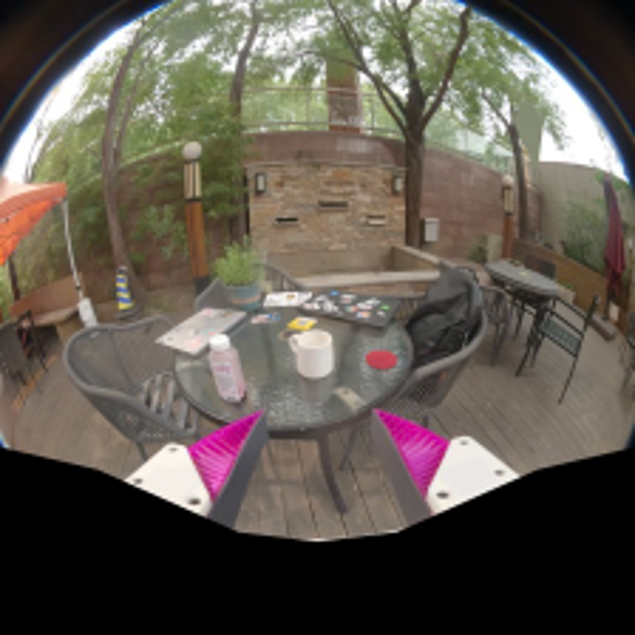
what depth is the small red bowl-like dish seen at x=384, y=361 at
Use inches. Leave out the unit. 27.0
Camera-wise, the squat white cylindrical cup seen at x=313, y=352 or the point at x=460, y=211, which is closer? squat white cylindrical cup seen at x=313, y=352
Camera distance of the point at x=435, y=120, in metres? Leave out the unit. 3.110
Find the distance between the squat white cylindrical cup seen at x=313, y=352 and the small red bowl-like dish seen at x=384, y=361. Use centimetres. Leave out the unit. 22.5
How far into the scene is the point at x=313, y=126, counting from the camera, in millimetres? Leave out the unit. 3027
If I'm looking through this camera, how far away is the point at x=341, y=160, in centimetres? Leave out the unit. 331.9
